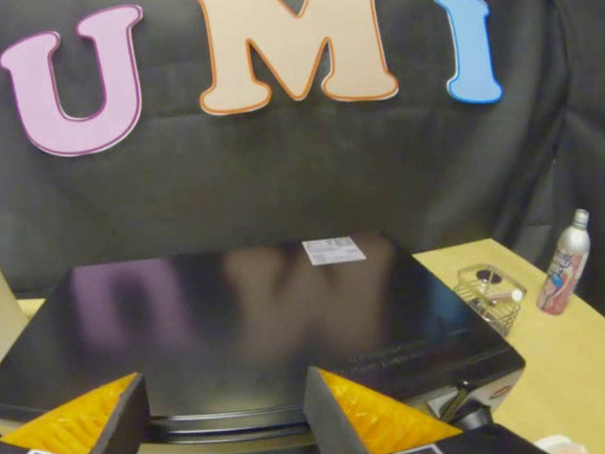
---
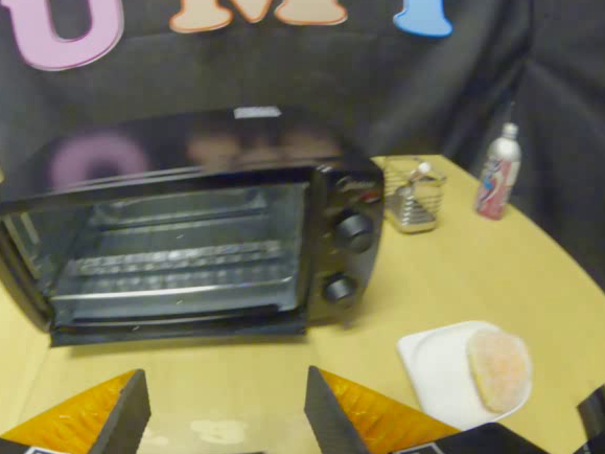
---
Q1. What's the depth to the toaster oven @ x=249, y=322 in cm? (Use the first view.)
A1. ~20.8 centimeters

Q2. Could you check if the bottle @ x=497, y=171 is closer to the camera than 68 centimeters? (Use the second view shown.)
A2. yes

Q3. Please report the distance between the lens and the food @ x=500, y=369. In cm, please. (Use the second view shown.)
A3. ~29.1 centimeters

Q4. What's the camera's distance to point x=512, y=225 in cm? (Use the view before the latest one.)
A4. ~77.1 centimeters

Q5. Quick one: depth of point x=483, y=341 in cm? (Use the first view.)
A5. ~18.0 centimeters

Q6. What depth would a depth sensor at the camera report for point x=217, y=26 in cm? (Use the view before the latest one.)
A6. ~45.8 centimeters

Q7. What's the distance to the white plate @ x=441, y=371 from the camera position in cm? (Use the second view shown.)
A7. ~30.1 centimeters

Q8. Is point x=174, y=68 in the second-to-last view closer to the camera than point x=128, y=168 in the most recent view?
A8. no

